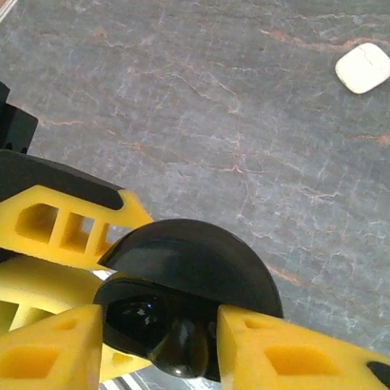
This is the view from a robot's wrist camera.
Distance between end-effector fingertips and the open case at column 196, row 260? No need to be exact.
2 cm
